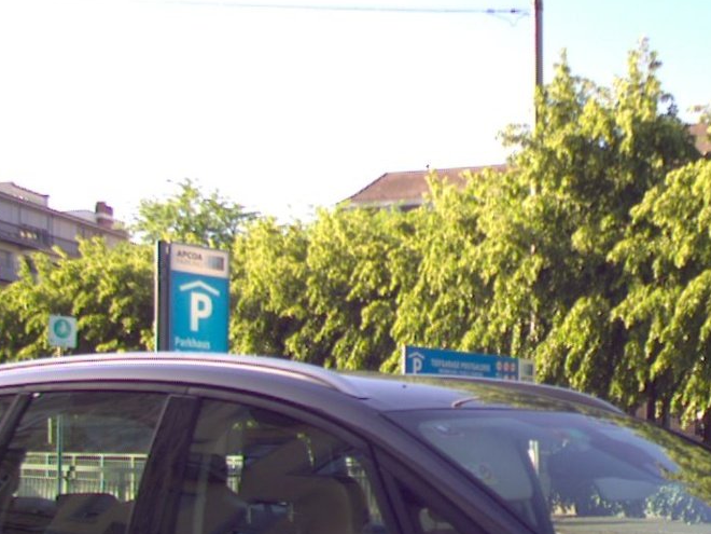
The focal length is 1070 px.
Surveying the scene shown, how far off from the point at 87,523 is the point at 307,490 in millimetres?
970

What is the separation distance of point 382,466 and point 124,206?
172 feet

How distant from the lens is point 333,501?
438 cm

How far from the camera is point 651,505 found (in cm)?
331

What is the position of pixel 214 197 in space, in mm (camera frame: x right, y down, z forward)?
(-7491, -3480, 59941)

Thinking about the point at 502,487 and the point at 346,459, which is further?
the point at 502,487

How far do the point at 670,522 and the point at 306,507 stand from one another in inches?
72.1

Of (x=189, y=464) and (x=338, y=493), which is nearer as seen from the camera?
(x=189, y=464)

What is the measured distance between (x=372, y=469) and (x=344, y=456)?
85 millimetres

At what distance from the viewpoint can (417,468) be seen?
2.81 metres

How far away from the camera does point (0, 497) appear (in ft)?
11.8

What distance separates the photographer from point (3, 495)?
3.61 m

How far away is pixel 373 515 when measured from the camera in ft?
13.9

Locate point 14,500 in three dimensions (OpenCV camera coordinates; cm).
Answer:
(-113, 76, 359)

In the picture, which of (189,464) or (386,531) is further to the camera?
(386,531)

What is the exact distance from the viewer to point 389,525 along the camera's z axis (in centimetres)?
434

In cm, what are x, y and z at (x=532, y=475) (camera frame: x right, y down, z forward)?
(51, 58, 300)

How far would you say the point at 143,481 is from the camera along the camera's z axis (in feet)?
16.6

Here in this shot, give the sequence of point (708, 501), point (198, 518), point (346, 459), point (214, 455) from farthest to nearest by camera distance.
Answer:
point (198, 518) > point (214, 455) > point (708, 501) > point (346, 459)

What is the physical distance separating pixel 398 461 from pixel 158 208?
52.4 metres

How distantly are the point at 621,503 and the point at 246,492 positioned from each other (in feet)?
3.92

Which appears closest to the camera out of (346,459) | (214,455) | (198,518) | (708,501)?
(346,459)

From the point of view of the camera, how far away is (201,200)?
59929 millimetres
